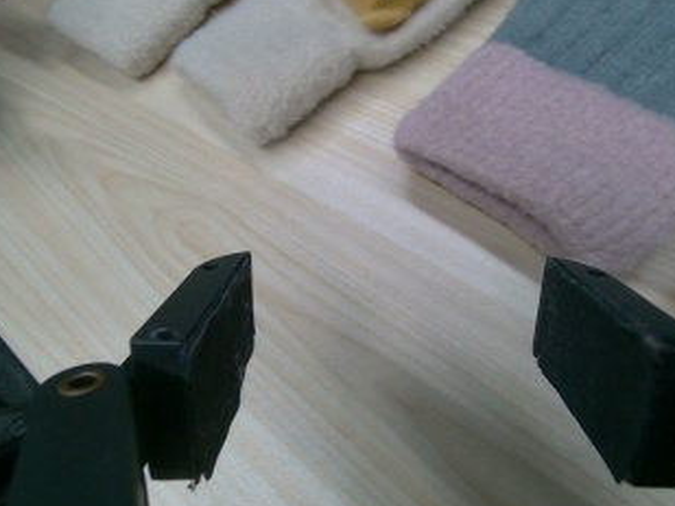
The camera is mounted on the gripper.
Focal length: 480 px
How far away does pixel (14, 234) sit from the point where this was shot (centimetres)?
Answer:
Around 19.9 centimetres.
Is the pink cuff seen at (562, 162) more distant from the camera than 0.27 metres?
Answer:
Nope.
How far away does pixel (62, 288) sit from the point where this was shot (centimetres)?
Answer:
I'd say 17.9 centimetres.
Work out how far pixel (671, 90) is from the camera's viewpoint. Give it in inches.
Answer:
Estimated at 5.3 inches.
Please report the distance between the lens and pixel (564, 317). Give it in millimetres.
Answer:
86 millimetres.
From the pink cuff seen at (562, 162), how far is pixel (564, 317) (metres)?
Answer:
About 0.060 metres.
